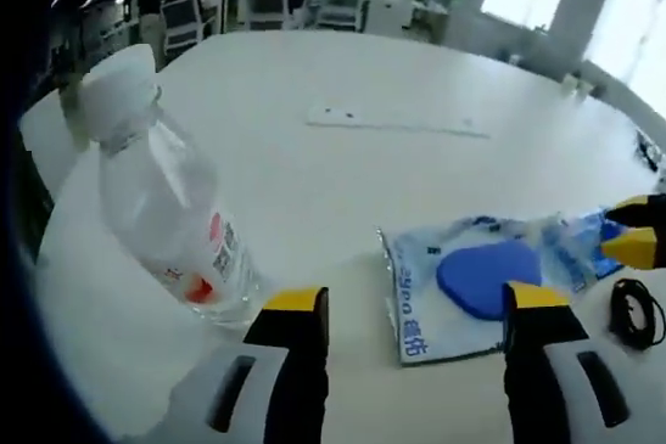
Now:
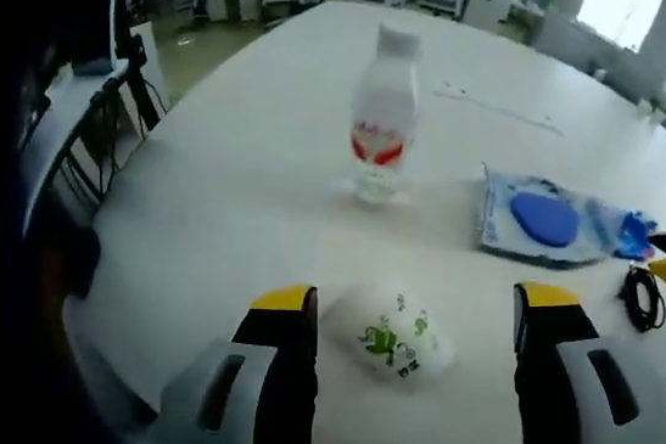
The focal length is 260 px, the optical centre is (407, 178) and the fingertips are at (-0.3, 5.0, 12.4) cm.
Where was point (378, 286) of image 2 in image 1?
out of view
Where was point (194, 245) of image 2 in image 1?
out of view
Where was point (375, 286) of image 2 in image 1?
out of view
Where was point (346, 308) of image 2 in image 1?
out of view
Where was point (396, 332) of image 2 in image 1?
out of view
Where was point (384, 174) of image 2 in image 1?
[217, 309]
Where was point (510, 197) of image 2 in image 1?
[435, 266]
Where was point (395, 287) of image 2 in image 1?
out of view
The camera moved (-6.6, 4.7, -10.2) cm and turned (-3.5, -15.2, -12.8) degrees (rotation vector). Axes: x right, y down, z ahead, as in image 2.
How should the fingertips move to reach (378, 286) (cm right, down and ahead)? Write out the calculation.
Same point in image 1: out of view, so can't triangulate
Depth by eye ≈ 15.5 cm
Right of the camera ≈ -1.9 cm
Down from the camera ≈ 6.9 cm
Offset = (right, down, depth) − fingertips = (-1.9, 6.9, 15.5) − (-0.3, 5.0, 12.4) = (-1.6, 1.9, 3.1) cm
Between the fingers? no
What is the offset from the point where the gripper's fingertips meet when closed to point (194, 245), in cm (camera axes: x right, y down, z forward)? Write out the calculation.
Same point in image 1: out of view, so can't triangulate
Depth by eye ≈ 19.1 cm
Right of the camera ≈ -21.9 cm
Down from the camera ≈ 6.8 cm
Offset = (right, down, depth) − fingertips = (-21.9, 6.8, 19.1) − (-0.3, 5.0, 12.4) = (-21.6, 1.8, 6.7) cm
Between the fingers? no
